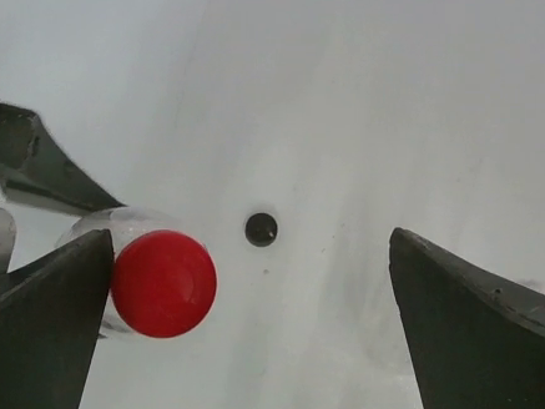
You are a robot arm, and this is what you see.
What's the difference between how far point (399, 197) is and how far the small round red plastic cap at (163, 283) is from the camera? 347 mm
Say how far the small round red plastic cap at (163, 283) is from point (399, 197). 380 mm
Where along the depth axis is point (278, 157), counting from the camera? 485 mm
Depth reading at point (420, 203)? 481 mm
